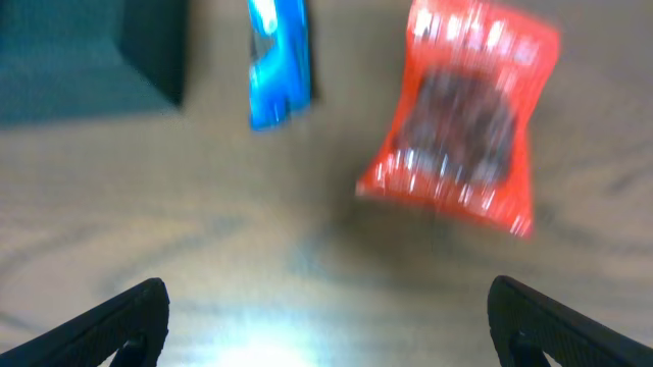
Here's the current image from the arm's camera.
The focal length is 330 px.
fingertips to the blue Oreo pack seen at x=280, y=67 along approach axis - 16.1 centimetres.
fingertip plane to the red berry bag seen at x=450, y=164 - 12.5 centimetres.
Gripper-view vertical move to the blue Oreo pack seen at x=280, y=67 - Up.
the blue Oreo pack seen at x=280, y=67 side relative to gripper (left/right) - Left.
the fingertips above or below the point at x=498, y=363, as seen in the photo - Above.
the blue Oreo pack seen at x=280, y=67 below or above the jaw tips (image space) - Above.
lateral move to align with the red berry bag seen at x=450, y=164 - Right by 8.0 centimetres.
